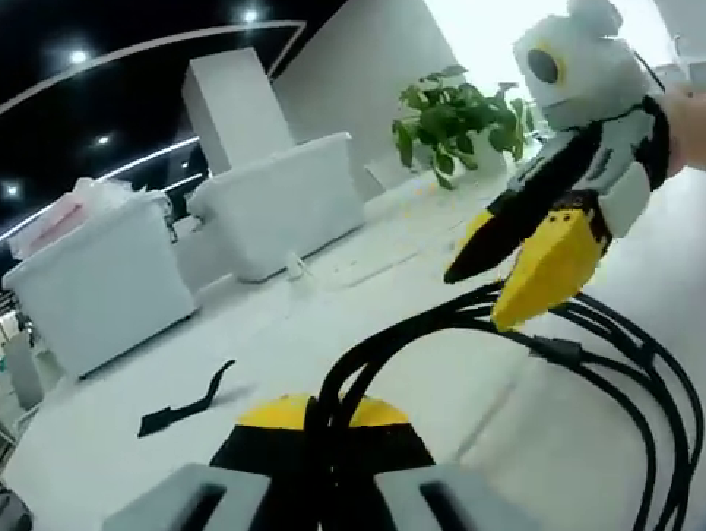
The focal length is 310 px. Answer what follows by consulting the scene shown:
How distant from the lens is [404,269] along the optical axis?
404 millimetres

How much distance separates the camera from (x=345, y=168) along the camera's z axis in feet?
2.438

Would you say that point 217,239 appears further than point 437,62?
No

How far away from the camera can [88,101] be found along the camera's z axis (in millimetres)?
2044

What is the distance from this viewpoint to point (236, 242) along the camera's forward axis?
2.016ft

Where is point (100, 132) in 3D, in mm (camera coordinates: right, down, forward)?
(-3219, -1667, 2680)

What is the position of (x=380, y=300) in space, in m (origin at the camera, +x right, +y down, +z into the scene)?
(0.031, 0.039, 0.346)

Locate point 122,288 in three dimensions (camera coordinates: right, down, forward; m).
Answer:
(-0.455, 0.055, 0.487)

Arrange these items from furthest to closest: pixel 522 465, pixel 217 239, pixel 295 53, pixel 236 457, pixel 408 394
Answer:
1. pixel 295 53
2. pixel 217 239
3. pixel 408 394
4. pixel 522 465
5. pixel 236 457

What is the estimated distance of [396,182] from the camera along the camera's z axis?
1.388 m

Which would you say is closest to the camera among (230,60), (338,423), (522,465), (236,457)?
(236,457)

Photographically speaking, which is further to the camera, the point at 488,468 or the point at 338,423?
the point at 488,468

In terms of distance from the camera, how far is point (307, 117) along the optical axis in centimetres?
369.2

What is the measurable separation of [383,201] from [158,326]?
0.805 metres

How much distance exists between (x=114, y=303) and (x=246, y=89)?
2.818 meters

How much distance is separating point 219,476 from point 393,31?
304.4cm

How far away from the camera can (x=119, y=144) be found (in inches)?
126.14

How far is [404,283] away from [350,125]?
3.264 metres

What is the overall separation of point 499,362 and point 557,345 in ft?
0.135

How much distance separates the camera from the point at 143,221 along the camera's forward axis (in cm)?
50.5

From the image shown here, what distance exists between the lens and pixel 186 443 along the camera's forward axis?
7.99 inches

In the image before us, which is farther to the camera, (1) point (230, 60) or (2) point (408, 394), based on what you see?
(1) point (230, 60)

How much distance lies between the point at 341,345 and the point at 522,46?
28.2 centimetres
